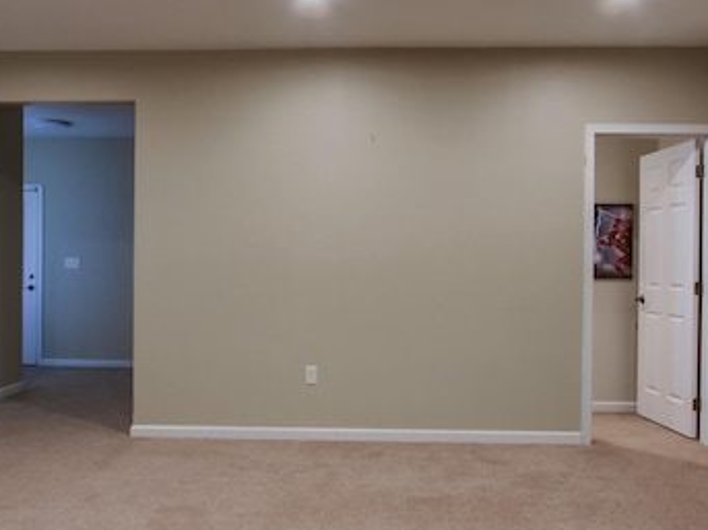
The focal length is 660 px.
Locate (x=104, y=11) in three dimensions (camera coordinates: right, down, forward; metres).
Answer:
(-1.41, -1.44, 3.74)

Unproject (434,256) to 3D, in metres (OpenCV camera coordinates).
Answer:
(0.54, -0.06, 4.38)

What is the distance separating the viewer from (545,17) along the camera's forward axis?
147 inches

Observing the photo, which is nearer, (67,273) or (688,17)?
(688,17)

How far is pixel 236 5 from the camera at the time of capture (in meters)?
3.63

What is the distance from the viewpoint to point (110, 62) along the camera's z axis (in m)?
4.52

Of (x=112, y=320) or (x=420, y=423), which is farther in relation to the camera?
(x=112, y=320)

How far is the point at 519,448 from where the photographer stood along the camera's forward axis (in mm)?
4212

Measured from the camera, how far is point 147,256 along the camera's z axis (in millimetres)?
4498

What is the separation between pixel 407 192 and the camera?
4395 mm

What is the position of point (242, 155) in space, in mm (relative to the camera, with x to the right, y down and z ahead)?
(-751, -741, 4462)

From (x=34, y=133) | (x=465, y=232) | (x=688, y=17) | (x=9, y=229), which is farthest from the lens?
(x=34, y=133)

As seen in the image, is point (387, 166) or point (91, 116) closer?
point (387, 166)

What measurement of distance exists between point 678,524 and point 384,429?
6.21ft

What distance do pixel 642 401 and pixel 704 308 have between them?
3.73 feet

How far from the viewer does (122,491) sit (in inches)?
133

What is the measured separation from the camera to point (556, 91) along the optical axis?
4.33 m

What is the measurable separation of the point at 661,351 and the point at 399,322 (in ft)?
6.56

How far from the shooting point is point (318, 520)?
3011 mm

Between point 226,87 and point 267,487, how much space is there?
102 inches

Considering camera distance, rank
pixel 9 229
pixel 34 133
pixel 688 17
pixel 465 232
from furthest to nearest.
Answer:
pixel 34 133
pixel 9 229
pixel 465 232
pixel 688 17

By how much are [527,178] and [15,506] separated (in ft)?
11.3

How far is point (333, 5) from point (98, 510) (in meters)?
2.84
